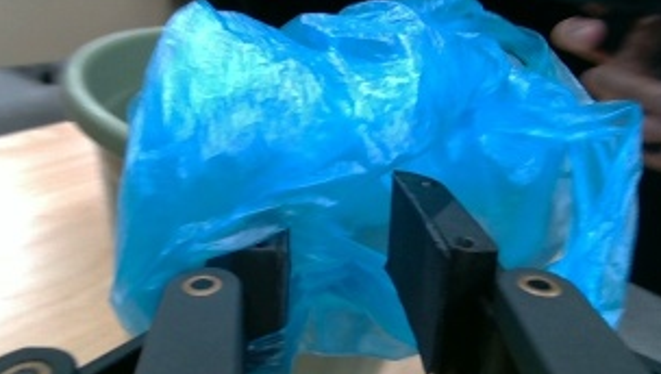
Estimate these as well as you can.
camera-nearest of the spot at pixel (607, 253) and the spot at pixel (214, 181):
the spot at pixel (214, 181)
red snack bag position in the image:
no red snack bag in view
